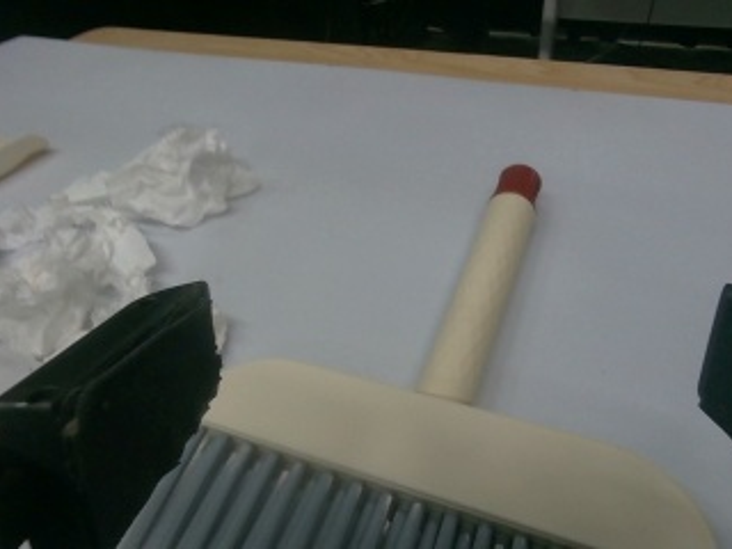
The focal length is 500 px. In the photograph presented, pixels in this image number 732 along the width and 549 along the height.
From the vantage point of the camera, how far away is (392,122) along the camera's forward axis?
33.8 centimetres

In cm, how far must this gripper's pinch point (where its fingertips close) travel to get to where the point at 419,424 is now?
5.9

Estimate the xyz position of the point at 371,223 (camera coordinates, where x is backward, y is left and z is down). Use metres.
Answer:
(-0.261, -0.004, -0.027)

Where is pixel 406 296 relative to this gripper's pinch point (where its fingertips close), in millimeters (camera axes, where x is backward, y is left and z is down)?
(-109, 0, 3)

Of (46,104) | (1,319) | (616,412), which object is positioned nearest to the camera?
(616,412)

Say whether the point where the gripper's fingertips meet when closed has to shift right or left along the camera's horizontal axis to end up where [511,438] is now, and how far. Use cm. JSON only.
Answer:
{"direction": "right", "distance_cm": 2.6}

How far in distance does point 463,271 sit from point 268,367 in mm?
90

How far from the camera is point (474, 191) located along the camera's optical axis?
26.9cm

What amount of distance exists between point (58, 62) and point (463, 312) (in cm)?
50.4

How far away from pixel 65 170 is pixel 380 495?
1.019ft

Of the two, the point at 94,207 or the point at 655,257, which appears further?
the point at 94,207

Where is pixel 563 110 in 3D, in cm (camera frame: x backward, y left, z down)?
(-32.3, -13.3, -11.0)

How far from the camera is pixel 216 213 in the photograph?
0.285 m

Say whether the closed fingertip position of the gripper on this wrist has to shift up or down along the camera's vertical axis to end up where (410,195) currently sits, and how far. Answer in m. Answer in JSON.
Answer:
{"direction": "up", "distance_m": 0.050}

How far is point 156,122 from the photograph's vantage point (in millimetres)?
379

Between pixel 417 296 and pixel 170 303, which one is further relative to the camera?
pixel 417 296

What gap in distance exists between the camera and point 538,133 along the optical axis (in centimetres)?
30.4

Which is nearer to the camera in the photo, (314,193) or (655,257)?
(655,257)

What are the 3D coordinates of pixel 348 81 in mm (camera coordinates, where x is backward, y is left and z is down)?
(-396, 13, -153)

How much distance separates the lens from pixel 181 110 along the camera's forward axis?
0.389 metres

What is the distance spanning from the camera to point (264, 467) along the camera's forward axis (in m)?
0.159

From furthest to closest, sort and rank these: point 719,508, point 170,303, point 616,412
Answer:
point 616,412 > point 719,508 > point 170,303

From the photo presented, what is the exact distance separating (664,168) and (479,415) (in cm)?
20.0

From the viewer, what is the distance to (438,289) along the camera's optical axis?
22.0cm

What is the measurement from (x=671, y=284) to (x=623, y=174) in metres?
0.086

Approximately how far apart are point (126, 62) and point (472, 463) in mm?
493

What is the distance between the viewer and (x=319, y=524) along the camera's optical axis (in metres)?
0.147
